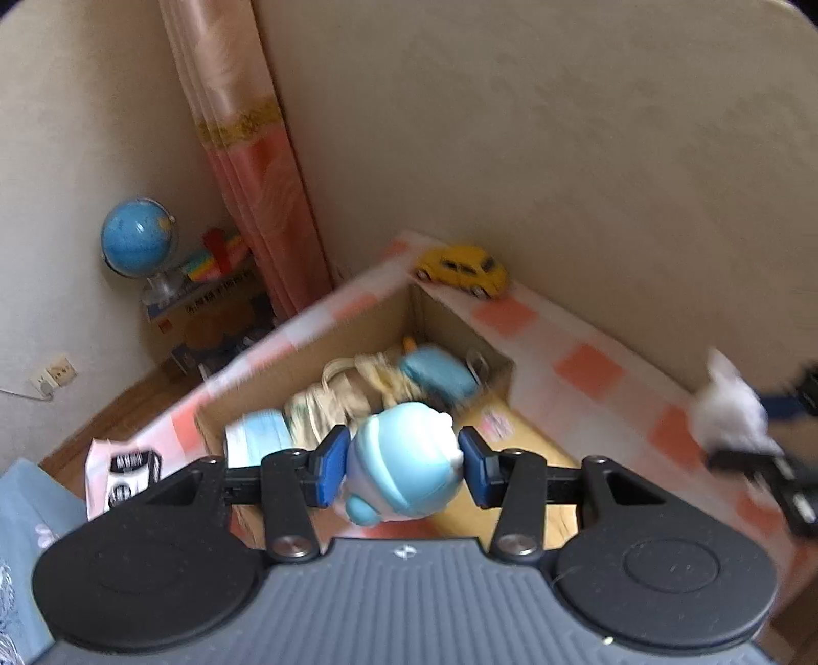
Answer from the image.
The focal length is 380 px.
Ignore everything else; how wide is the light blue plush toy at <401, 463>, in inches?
Best guess: 1.6 in.
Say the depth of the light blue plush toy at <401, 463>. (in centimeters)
The camera is 12.1 cm from the light blue plush toy at <401, 463>.
